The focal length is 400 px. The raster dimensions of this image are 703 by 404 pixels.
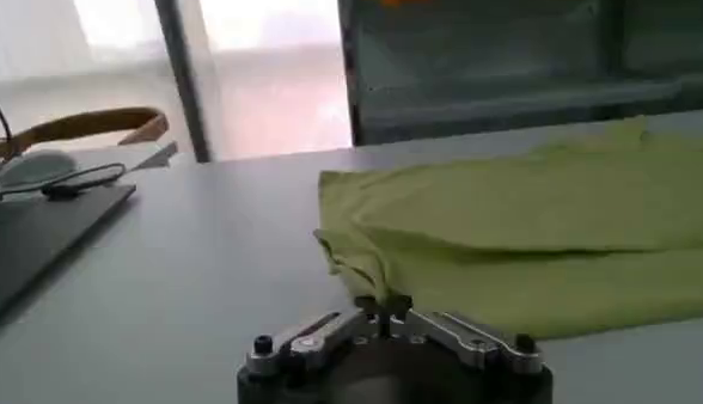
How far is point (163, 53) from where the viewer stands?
1635 mm

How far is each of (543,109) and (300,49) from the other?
0.96 meters

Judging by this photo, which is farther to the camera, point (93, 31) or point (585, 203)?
point (93, 31)

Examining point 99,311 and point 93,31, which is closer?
point 99,311

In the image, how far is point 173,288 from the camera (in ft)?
0.94

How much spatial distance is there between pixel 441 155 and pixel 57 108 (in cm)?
188.3

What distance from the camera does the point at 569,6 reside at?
1347mm

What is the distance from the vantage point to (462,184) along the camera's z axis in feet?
1.28

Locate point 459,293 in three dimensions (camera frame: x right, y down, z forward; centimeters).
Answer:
(6.7, 5.6, 24.1)

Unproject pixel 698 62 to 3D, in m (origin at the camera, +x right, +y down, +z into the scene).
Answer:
(0.991, -0.397, 1.105)

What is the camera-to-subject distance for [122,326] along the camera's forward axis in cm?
25.2

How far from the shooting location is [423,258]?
0.28 m

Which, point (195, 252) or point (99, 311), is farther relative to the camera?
point (195, 252)

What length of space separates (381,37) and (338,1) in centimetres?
48.0

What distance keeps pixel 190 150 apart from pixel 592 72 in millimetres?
1634

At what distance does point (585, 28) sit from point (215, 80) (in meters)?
1.43

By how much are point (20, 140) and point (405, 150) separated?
1.61 m

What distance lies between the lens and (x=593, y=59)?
4.646 feet

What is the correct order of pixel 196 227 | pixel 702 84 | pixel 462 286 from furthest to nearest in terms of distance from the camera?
1. pixel 702 84
2. pixel 196 227
3. pixel 462 286

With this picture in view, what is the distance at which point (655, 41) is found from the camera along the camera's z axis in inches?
52.26

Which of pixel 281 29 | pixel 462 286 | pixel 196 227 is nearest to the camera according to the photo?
pixel 462 286

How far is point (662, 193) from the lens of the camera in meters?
0.34

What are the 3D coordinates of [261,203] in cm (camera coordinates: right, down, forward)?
(-9.6, 0.2, 42.2)
